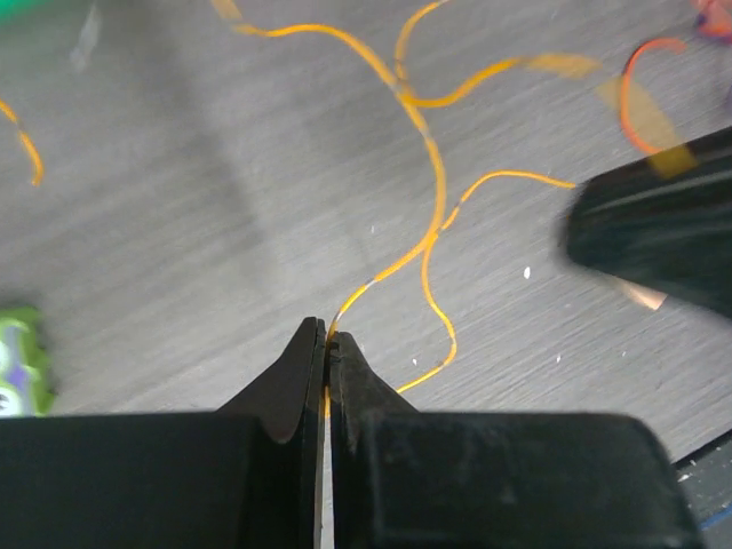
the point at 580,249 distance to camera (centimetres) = 9.5
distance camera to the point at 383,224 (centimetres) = 24.9
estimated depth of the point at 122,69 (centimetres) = 19.6
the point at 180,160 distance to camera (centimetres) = 21.1
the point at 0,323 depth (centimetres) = 18.7
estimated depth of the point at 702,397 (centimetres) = 35.5
